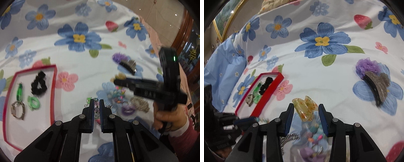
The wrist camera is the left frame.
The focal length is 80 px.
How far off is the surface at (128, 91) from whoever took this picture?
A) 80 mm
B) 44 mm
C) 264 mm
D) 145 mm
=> C
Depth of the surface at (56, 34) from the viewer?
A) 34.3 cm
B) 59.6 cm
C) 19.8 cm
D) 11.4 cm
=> A
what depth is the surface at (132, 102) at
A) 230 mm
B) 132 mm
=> A
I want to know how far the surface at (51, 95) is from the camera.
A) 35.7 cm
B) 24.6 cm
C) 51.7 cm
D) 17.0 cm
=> D
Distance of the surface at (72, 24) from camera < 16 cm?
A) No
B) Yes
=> A
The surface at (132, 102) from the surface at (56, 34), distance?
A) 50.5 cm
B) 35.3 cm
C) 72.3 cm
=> A
